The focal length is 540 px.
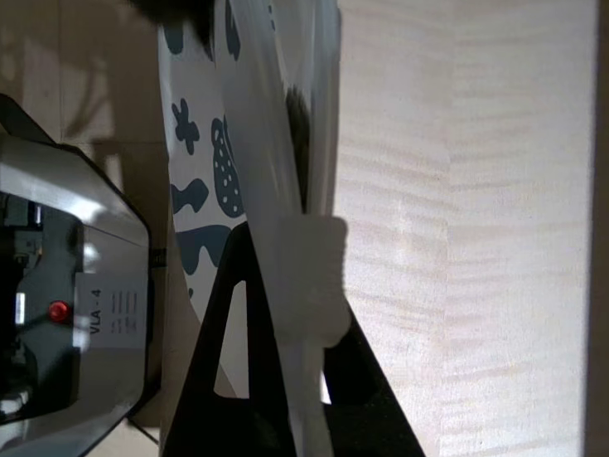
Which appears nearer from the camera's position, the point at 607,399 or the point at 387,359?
the point at 387,359

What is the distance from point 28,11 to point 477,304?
1.023 m

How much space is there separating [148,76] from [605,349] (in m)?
0.922

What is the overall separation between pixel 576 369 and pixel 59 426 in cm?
65.0

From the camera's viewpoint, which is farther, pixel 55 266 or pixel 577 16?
pixel 55 266

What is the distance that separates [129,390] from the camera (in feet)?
2.336

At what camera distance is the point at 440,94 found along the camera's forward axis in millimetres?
278

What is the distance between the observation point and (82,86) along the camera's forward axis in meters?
0.974

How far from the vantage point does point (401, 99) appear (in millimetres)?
272

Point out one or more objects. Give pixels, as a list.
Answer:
- printed bag [204,172]

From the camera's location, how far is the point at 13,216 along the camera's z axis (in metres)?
0.722

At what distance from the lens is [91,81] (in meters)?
0.980

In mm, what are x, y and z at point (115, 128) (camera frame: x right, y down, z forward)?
(-359, -190, 981)

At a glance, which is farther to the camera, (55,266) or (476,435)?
(55,266)

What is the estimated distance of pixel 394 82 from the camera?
272 millimetres

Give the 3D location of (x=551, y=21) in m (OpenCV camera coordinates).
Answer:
(0.123, -0.105, 0.297)

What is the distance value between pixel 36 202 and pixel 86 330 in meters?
0.192

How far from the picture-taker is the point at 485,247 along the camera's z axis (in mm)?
280
